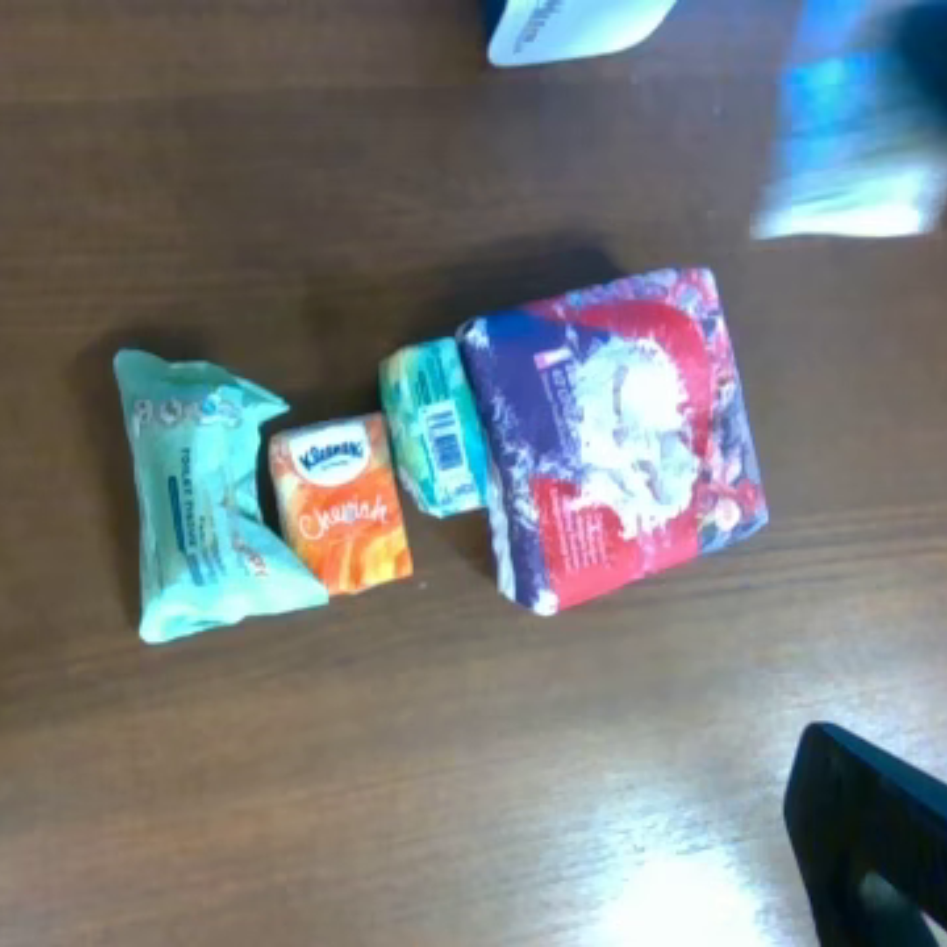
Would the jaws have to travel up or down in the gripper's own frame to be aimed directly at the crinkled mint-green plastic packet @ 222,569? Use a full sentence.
In the tool frame, pointing straight at the crinkled mint-green plastic packet @ 222,569 requires the gripper to move down.

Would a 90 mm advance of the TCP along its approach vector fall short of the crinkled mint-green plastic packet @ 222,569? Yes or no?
Yes

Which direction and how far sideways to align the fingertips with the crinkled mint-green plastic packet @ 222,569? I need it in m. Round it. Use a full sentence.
Measured left/right from the fingertips, the crinkled mint-green plastic packet @ 222,569 sits 0.06 m left.

